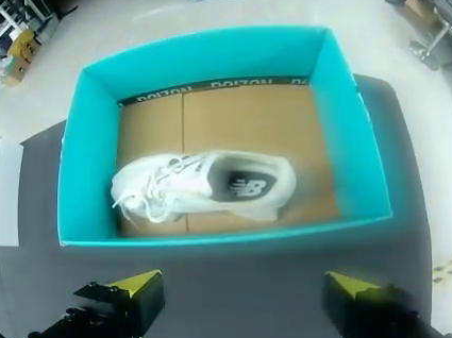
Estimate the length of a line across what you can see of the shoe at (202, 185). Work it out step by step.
Actual size ≈ 7.1 cm
Edge pixels: (202, 153), (203, 212)
Apparent size = √((203 − 202)² + (212 − 153)²) = 59 px
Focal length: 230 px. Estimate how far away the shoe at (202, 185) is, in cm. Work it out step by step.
Distance from the camera = focal length × actual size / apparent size = 230 × 7.1 / 59 = 27.7 cm
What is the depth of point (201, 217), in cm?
36.3
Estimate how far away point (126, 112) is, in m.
0.392
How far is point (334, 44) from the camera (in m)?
0.255
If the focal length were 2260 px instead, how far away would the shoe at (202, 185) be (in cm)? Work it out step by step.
Distance from the camera = focal length × actual size / apparent size = 2260 × 7.1 / 59 = 272.0 cm
